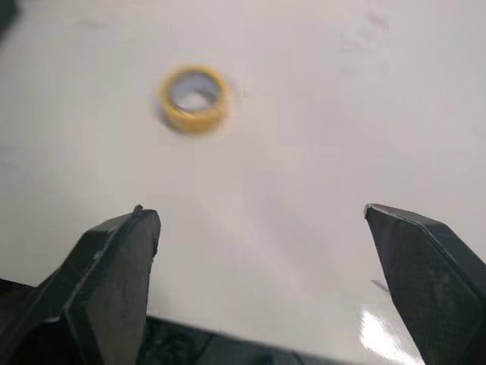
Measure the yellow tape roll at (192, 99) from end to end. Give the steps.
True size ≈ 4.5 cm
Edge pixels: (159, 99), (226, 99)
Apparent size = 226 - 159 = 67 px
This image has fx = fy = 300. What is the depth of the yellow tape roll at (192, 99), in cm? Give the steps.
Distance = focal length × true size / apparent size = 300 × 4.5 / 67 = 20.1 cm
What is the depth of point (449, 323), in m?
0.06
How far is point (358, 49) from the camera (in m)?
0.25
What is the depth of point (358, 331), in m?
0.16
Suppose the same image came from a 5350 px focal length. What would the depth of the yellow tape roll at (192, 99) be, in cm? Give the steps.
Distance = focal length × true size / apparent size = 5350 × 4.5 / 67 = 359.3 cm
